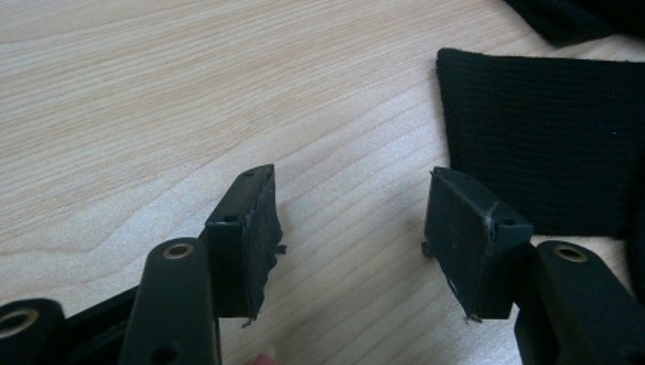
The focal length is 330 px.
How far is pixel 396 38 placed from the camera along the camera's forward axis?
0.14 m

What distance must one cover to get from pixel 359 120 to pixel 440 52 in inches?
1.90

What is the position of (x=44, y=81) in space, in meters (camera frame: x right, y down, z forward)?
(-0.110, -0.040, 0.130)

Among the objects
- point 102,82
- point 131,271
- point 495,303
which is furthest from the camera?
point 102,82

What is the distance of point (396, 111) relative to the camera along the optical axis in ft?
0.41

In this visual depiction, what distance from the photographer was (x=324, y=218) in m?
0.11

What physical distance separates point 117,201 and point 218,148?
3.8cm

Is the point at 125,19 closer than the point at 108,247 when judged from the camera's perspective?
No

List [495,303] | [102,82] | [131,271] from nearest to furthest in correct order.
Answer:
1. [495,303]
2. [131,271]
3. [102,82]

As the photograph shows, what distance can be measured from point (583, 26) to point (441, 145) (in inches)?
3.44

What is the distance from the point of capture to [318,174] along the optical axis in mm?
115

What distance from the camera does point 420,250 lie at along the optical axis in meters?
0.10

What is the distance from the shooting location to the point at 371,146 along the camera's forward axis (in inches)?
4.72

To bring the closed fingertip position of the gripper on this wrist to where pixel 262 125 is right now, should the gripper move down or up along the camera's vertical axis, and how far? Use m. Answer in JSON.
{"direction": "up", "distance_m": 0.028}

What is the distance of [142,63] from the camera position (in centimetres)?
13.5

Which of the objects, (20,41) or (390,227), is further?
(20,41)

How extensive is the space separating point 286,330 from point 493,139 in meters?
0.09

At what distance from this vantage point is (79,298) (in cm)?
9.8

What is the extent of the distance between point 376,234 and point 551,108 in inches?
3.26

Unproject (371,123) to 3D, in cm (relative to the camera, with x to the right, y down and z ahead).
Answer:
(1.9, -2.2, 12.4)

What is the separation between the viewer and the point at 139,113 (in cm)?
12.5

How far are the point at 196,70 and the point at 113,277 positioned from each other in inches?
3.25

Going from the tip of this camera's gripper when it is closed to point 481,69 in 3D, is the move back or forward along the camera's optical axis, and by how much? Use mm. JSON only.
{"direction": "forward", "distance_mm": 18}

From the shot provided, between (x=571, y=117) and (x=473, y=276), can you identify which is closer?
(x=473, y=276)

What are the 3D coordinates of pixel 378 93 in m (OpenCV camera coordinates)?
(0.022, -0.035, 0.130)

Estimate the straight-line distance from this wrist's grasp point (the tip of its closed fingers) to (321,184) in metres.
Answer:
0.01

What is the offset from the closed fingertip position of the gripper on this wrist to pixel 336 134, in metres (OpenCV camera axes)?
(-0.005, -0.024, 0.009)
